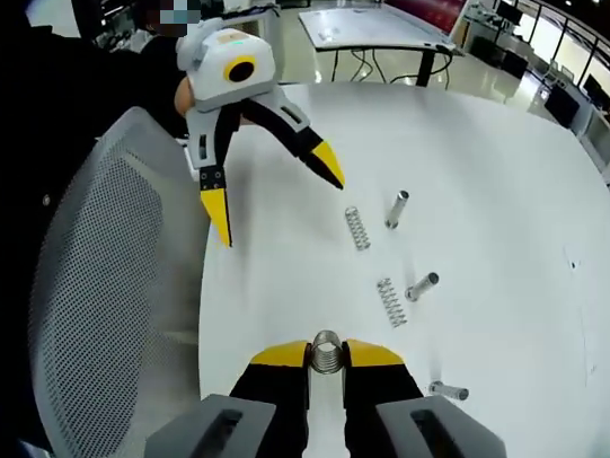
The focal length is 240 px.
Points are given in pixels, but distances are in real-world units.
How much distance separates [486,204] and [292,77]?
7.239 feet

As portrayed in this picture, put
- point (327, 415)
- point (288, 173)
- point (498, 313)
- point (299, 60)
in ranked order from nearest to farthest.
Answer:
1. point (327, 415)
2. point (498, 313)
3. point (288, 173)
4. point (299, 60)

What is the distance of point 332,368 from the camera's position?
10.4 centimetres

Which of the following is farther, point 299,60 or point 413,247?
point 299,60

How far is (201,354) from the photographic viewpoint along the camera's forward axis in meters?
0.21

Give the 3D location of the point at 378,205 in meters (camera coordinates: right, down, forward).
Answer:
(0.092, -0.030, 0.292)

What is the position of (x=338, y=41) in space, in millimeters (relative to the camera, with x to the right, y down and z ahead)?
(49, -304, 294)

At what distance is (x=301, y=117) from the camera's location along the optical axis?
21.8 cm

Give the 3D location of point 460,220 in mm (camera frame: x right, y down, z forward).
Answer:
(208, -13, 272)

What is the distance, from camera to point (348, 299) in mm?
236

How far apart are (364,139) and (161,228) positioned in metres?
0.33

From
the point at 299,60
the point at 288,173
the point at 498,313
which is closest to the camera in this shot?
the point at 498,313

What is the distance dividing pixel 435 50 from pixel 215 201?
428 mm

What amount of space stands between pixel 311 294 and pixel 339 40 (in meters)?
0.38

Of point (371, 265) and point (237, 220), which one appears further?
point (237, 220)

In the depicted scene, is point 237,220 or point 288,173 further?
point 288,173

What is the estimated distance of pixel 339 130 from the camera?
37.4cm

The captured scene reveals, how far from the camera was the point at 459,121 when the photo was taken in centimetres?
38.9

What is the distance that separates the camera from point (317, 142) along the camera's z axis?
220mm

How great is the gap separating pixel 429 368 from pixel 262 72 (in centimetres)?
32.1

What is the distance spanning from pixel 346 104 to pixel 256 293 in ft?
1.25

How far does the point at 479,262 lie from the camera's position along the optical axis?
0.24 m

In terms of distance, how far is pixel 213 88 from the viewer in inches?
6.35
